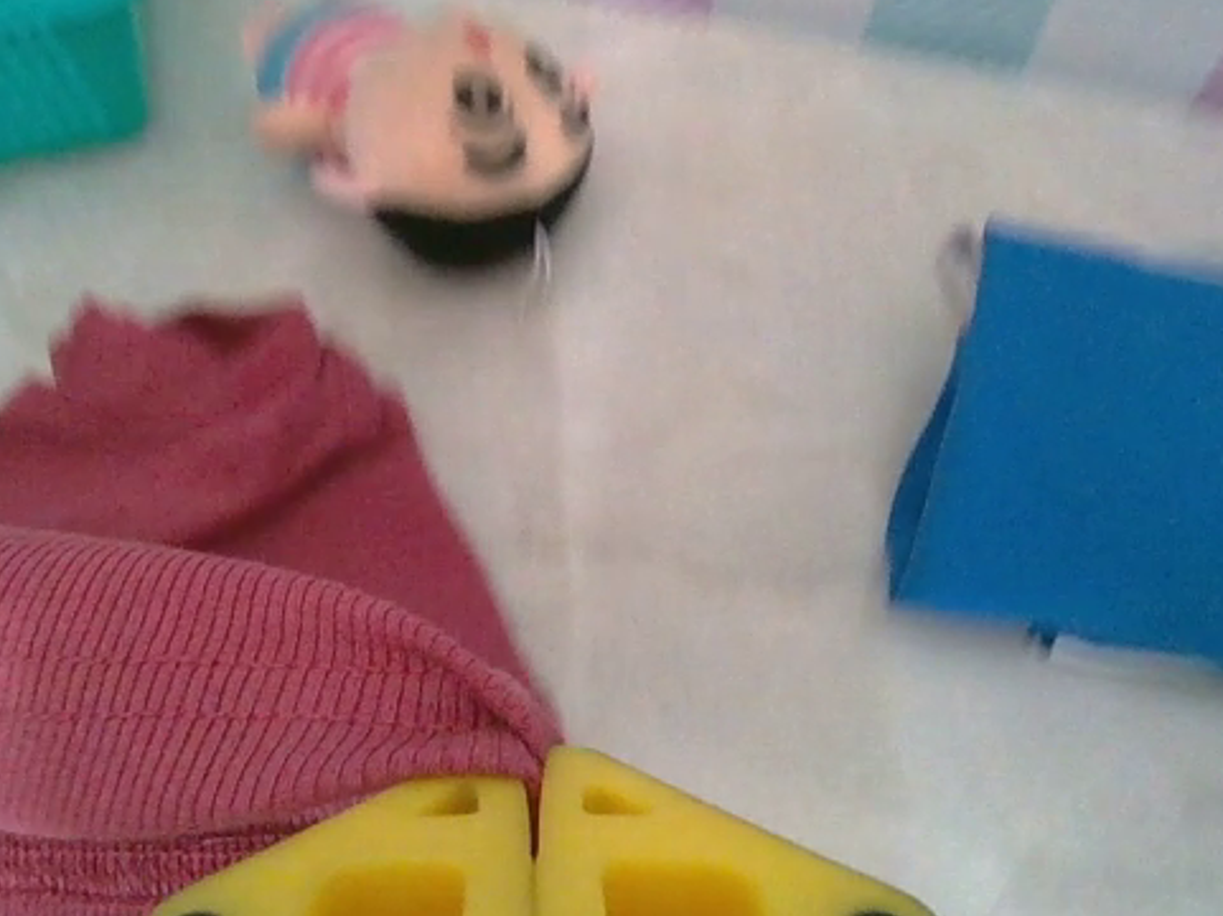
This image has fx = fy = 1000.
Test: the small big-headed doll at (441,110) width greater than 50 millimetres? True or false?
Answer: true
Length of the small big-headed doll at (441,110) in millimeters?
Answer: 167 millimetres
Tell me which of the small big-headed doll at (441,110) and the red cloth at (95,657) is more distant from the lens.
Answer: the small big-headed doll
